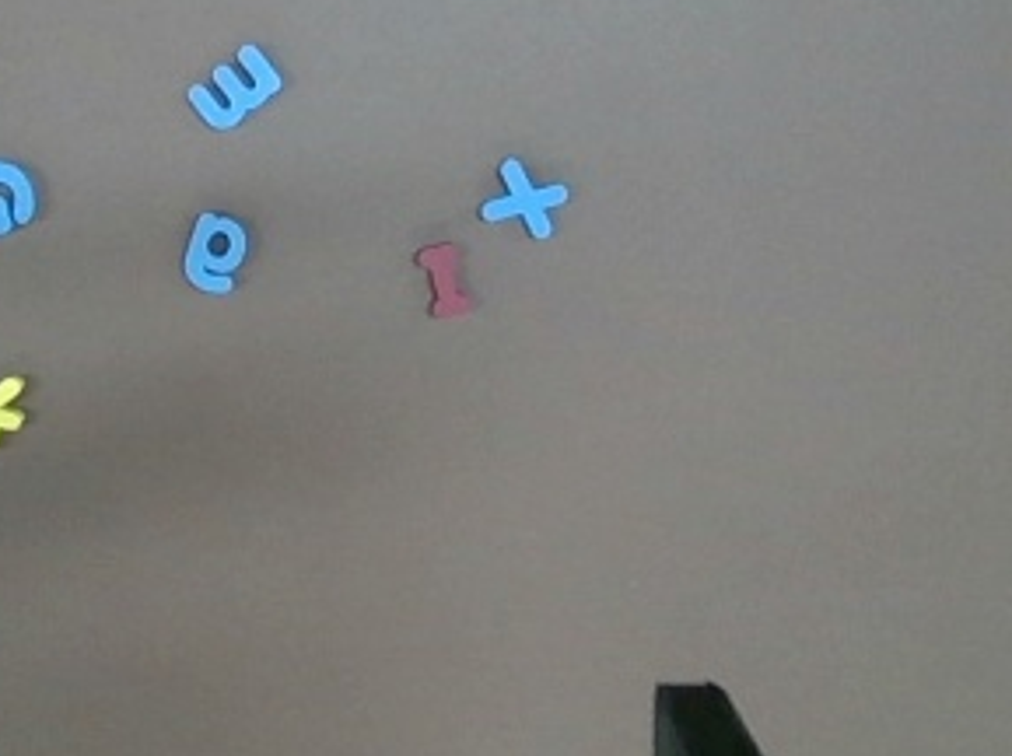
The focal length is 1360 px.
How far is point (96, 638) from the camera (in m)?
0.621
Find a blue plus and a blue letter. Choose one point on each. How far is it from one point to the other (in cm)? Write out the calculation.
Blue plus: at (530, 201), depth ≈ 58.9 cm
Blue letter: at (236, 96), depth ≈ 58.5 cm
Gap in the image plane ≈ 13.5 cm
Depth gap = 58.9 - 58.5 = 0.4 cm
Total distance = √(gap in the image plane² + depth gap²) = √(13.5² + 0.4²) = 13.5 cm
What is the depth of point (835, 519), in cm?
61.5
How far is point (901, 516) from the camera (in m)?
0.614
